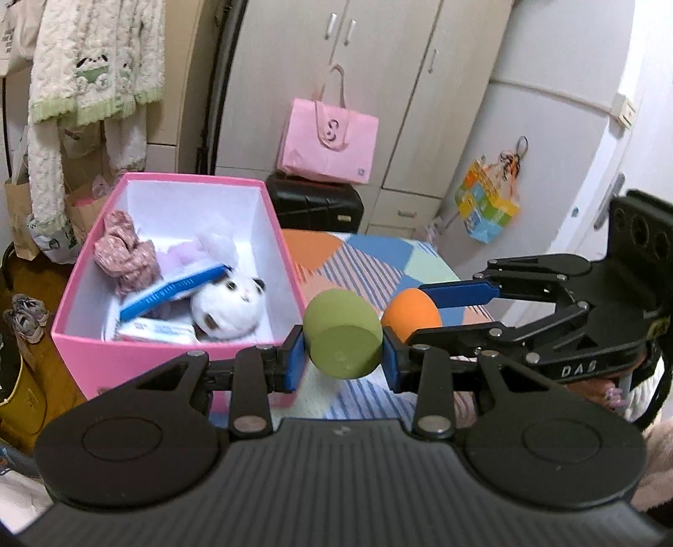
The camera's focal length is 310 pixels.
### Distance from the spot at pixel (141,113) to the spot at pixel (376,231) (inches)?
44.5 inches

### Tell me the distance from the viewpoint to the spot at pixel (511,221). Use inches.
39.5 inches

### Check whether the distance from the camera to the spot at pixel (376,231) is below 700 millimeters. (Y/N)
N

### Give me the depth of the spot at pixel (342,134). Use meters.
1.012 meters

